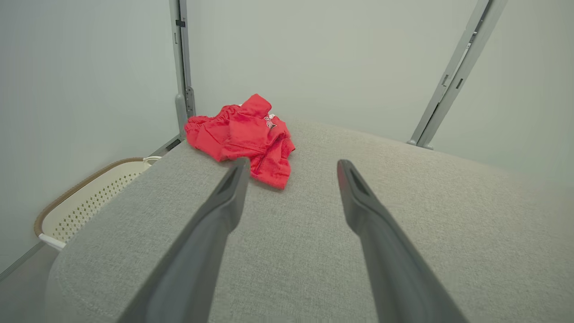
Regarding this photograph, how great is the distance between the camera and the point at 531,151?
29.95 inches

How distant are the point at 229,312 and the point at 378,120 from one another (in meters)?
0.824

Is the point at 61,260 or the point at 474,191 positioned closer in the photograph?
the point at 61,260

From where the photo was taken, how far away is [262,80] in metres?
0.881

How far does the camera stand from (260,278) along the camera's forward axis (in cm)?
22.7

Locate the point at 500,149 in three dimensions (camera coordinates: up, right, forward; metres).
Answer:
(0.019, 0.801, 0.789)

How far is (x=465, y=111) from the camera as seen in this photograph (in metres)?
0.764

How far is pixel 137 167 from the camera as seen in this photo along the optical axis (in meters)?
0.658

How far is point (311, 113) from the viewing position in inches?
35.55

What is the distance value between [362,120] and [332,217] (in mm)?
663

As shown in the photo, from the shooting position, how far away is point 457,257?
0.267 m

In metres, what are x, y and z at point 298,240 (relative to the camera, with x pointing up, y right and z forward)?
(-0.104, 0.015, 0.263)

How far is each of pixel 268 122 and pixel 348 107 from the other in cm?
53.1

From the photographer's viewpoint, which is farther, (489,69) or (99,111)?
(489,69)

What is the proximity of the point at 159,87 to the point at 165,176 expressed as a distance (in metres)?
0.542

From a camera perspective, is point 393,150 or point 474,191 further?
point 393,150

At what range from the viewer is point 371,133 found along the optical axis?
2.917ft
